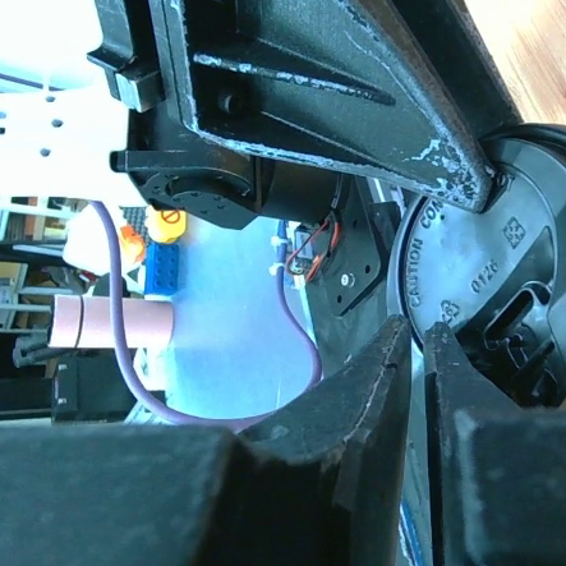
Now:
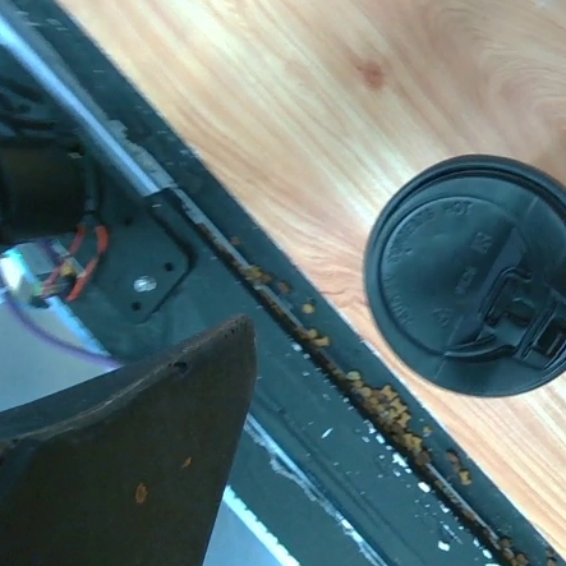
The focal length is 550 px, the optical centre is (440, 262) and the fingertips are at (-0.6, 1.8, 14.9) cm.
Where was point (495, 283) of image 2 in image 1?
[512, 293]
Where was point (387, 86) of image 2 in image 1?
out of view
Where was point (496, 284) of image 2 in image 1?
[512, 296]
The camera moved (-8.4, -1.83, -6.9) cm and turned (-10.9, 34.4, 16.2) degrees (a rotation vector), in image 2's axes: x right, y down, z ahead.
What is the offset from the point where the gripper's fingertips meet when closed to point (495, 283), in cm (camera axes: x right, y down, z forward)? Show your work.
Match in image 1: (512, 293)
Lens distortion: small
With the camera's turn undone = (512, 293) rotated by (10.9, -34.4, -16.2) degrees = (154, 211)
Disparity in x = 154 - 495 = -341 px
Pixels from centre = 154 - 440 = -286 px
Depth = (focal length * move right - pixels from centre * move ahead) / disparity = (550 * (-8.4) - (-286) * (-6.9)) / (-341) = (-4620 - 1973.4) / (-341) = -6593.4 / (-341) = 19.3 cm
Right of the camera = (x - centre x) * depth / focal length = (495 - 440) * 19.3 / 550 = 1.9 cm
Down from the camera = (y - centre y) * depth / focal length = (283 - 262) * 19.3 / 550 = 0.7 cm
From the fingertips = (right, down, depth) - fingertips = (1.9, 0.7, 19.3) - (-0.6, 1.8, 14.9) = (2.5, -1.1, 4.4) cm
Between the fingers? no
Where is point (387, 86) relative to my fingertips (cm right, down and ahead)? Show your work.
Match in image 1: out of view, so can't triangulate
Estimated depth: about 30.5 cm
Right of the camera = (x - centre x) * depth / focal length = (387 - 440) * 30.5 / 550 = -2.9 cm
Down from the camera = (y - centre y) * depth / focal length = (86 - 262) * 30.5 / 550 = -9.8 cm
From the fingertips = (right, down, depth) - fingertips = (-2.9, -9.8, 30.5) - (-0.6, 1.8, 14.9) = (-2.3, -11.6, 15.6) cm
Between the fingers? no
